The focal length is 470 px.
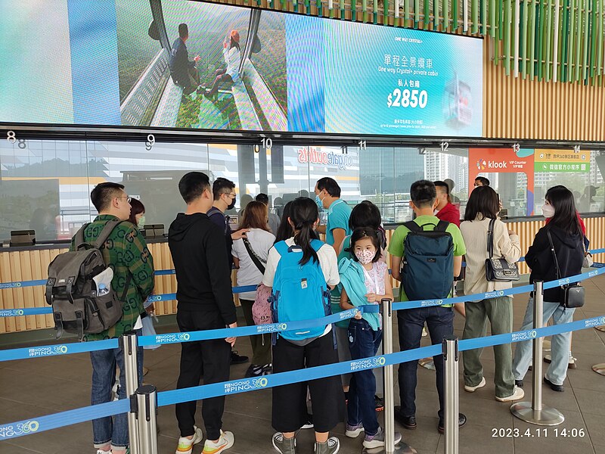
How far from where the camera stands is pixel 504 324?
3.64m

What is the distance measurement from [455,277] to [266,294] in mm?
1448

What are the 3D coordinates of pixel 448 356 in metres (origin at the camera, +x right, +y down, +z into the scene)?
(0.75, 0.67, 2.43)

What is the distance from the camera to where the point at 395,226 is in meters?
7.34

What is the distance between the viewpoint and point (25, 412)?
3.72 meters

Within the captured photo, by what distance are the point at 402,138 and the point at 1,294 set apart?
5521 millimetres

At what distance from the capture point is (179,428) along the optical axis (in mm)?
3184

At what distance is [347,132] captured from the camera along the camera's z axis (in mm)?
6441

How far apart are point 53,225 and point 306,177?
3.34m

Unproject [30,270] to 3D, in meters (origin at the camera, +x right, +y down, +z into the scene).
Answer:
(-3.10, 0.50, 5.40)

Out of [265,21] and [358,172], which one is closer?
[265,21]

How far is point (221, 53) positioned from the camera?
568 cm

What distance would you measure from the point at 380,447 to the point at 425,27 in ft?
19.2

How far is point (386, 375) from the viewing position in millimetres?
2857

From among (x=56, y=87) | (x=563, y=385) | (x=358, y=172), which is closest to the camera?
(x=563, y=385)

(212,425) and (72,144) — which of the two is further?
(72,144)

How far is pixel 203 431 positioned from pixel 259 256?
4.62 ft

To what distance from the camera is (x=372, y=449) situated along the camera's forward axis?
2.96 metres

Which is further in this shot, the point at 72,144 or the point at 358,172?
the point at 358,172

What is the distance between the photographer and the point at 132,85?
5.31 meters

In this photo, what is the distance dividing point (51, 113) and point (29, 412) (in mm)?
3031

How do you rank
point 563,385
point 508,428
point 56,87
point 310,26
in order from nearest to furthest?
point 508,428
point 563,385
point 56,87
point 310,26

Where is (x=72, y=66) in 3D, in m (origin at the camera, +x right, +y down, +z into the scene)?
(-2.47, -1.72, 5.09)
